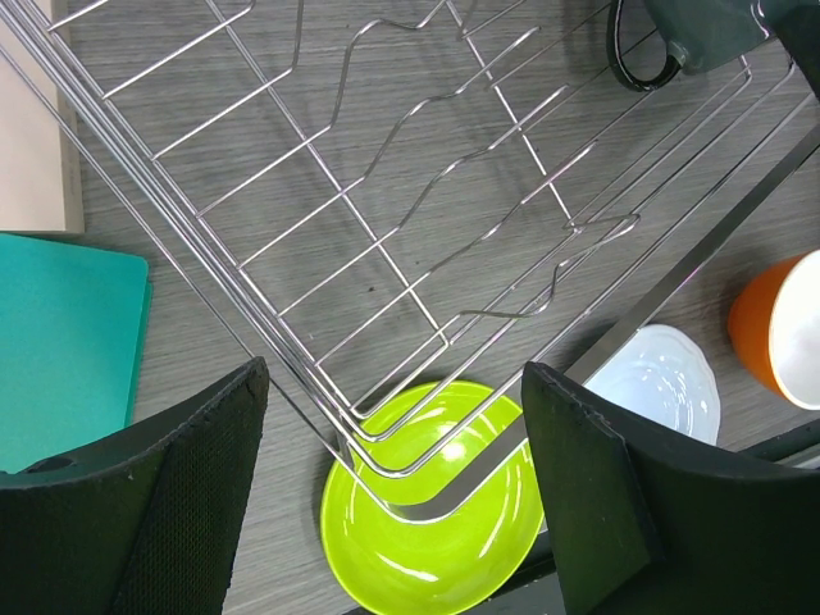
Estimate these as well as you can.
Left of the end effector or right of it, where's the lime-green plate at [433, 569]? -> right
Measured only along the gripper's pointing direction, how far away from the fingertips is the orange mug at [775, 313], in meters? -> 0.130
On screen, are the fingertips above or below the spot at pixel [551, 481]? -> above
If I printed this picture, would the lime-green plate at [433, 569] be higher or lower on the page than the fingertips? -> lower
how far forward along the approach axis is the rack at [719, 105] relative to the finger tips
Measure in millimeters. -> 277
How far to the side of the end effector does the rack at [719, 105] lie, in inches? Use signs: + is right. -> 9.4
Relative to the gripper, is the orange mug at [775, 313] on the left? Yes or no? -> no
